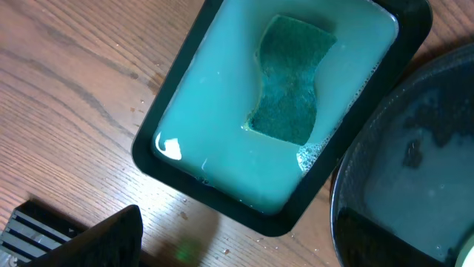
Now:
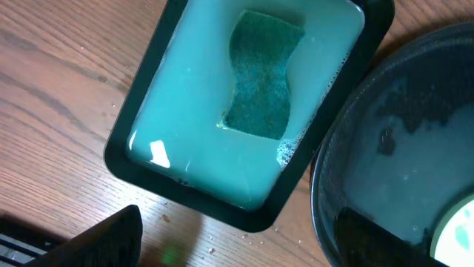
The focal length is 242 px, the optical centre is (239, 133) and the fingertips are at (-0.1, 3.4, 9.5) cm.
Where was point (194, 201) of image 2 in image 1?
[212, 200]
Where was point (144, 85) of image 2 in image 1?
[174, 83]
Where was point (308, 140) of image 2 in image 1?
[332, 148]
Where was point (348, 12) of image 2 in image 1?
[382, 21]
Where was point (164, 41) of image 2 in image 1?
[196, 42]
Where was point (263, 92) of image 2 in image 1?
[290, 97]
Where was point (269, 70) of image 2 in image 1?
[298, 75]
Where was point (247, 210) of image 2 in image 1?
[265, 213]
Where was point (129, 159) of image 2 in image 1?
[154, 154]
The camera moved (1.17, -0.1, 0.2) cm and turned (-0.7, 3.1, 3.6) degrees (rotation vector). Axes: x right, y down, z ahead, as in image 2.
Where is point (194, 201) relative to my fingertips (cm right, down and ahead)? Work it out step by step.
In image 1: (212, 200)
Lens distortion: small
Without the rotation = (212, 200) rotated by (0.7, -3.1, -3.6) degrees = (203, 199)
Parallax in x = 203 - 194 = 9 px, too small to triangulate
Depth: about 26.0 cm
Right of the camera = (x - centre x) * depth / focal length = (194 - 239) * 26.0 / 242 = -4.8 cm
Down from the camera = (y - centre y) * depth / focal length = (201 - 133) * 26.0 / 242 = 7.3 cm
Offset = (right, down, depth) - fingertips = (-4.8, 7.3, 26.0) - (-0.1, 3.4, 9.5) = (-4.7, 3.9, 16.5) cm
Between the fingers? no
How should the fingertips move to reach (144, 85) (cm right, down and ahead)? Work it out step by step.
In image 1: (174, 83)
Lens distortion: small, but the parallax is too slight for a reliable depth
Depth: about 23.6 cm
Right of the camera = (x - centre x) * depth / focal length = (144 - 239) * 23.6 / 242 = -9.3 cm
Down from the camera = (y - centre y) * depth / focal length = (85 - 133) * 23.6 / 242 = -4.7 cm
Offset = (right, down, depth) - fingertips = (-9.3, -4.7, 23.6) - (-0.1, 3.4, 9.5) = (-9.2, -8.1, 14.1) cm
Between the fingers? no
